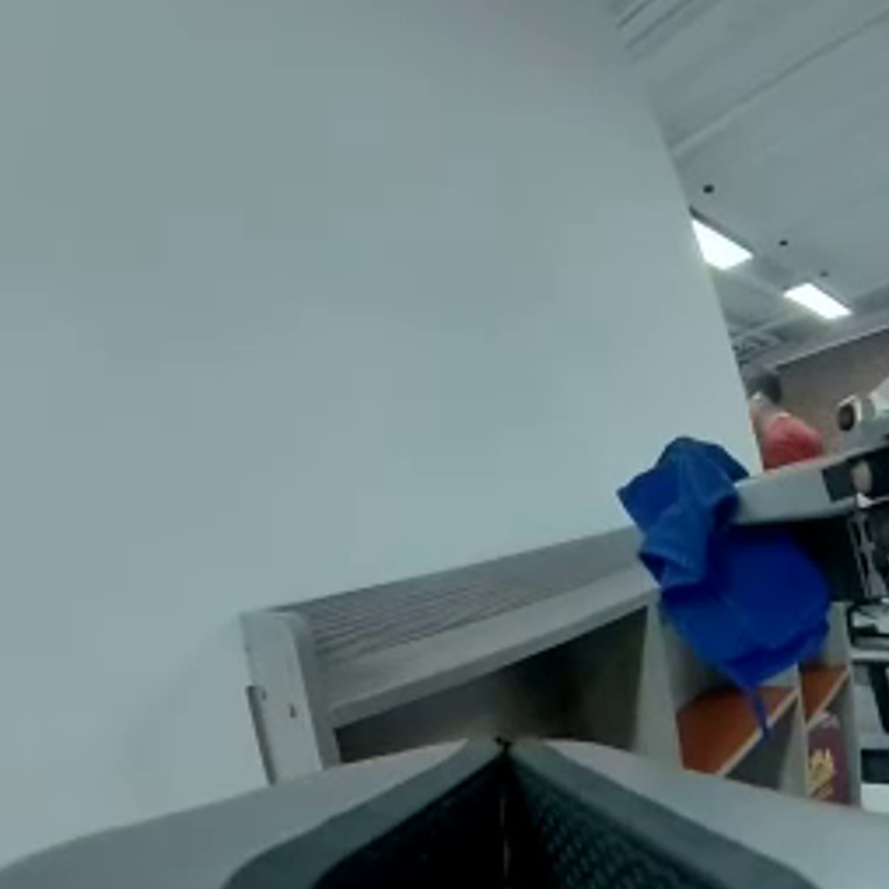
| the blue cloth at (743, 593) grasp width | 2.8 inches. |
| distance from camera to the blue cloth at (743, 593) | 11.2 inches. |
